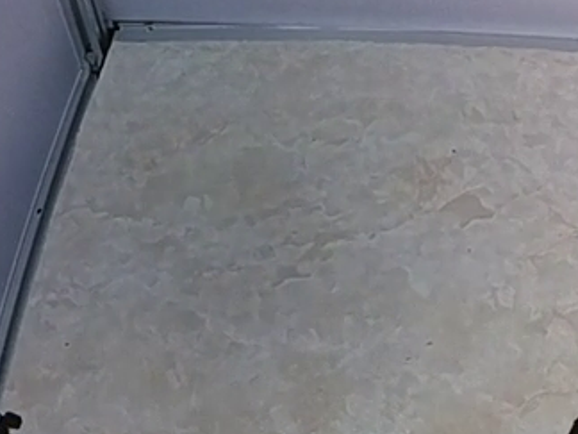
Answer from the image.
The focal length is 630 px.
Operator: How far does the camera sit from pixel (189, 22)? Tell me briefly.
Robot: Looks like 24.4 inches.
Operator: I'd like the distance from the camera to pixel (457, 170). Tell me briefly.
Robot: Close to 19.7 inches.
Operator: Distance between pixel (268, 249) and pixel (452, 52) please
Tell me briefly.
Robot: Roughly 10.7 inches.
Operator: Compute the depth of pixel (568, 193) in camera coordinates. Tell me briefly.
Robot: Depth: 19.0 inches.
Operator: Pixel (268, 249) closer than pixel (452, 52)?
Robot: yes
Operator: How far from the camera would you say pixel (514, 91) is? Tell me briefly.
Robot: 21.5 inches, roughly.
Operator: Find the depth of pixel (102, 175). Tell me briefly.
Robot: 20.2 inches or so.
